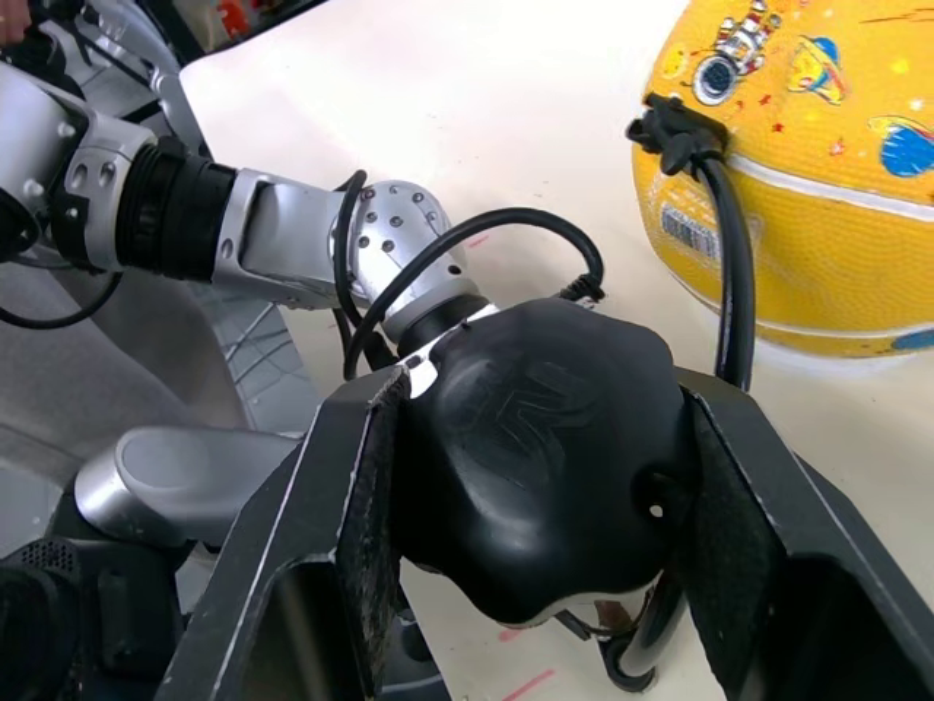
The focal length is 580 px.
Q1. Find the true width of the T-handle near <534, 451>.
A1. 37 millimeters wide.

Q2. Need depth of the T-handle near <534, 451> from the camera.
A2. Estimated at 74 millimeters.

